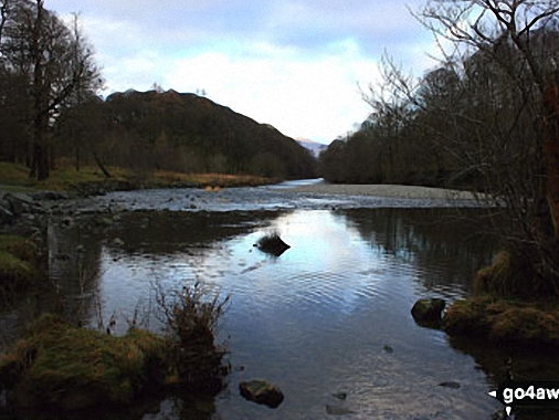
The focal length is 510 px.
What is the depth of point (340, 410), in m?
5.219
